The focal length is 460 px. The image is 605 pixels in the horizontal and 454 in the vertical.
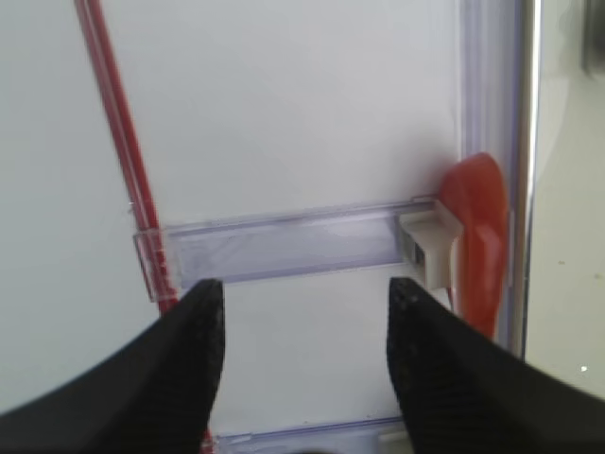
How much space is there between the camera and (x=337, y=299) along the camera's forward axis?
25.4cm

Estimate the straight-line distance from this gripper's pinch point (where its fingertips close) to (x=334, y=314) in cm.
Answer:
14.1

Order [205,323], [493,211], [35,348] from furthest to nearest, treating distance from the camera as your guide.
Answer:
[35,348], [493,211], [205,323]

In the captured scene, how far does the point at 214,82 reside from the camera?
0.21 m

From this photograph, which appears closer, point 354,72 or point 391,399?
point 354,72

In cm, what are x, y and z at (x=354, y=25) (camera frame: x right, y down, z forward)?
(2.2, -7.9, 20.4)

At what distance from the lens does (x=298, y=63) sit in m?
0.21

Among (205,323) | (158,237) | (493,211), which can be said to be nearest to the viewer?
(205,323)

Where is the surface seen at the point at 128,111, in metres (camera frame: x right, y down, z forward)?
(-0.081, -0.043, 0.213)

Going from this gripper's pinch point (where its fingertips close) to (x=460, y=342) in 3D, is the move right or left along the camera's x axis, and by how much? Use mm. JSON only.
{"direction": "right", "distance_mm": 27}

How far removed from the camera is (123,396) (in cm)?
6.7

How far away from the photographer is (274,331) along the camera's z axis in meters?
0.26

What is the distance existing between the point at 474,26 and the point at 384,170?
74 mm

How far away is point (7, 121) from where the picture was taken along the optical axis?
21.3cm

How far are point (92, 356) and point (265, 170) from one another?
0.480ft

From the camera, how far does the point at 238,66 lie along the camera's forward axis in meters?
0.21

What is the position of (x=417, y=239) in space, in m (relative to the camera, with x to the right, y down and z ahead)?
(0.048, 0.015, 0.198)

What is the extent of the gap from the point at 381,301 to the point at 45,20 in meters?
0.21

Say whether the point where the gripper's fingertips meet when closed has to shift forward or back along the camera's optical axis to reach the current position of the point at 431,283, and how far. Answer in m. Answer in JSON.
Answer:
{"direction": "forward", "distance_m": 0.066}

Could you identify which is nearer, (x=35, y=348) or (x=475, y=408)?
(x=475, y=408)

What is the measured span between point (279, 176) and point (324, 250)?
47 millimetres

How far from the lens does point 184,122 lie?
0.709 feet

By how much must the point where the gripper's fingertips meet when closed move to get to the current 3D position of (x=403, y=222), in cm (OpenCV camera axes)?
(4.7, -1.9, 10.1)

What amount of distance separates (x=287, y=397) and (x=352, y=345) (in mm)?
52

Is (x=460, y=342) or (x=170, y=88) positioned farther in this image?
(x=170, y=88)

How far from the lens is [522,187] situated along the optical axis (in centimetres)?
23.2

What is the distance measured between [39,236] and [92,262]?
28 mm
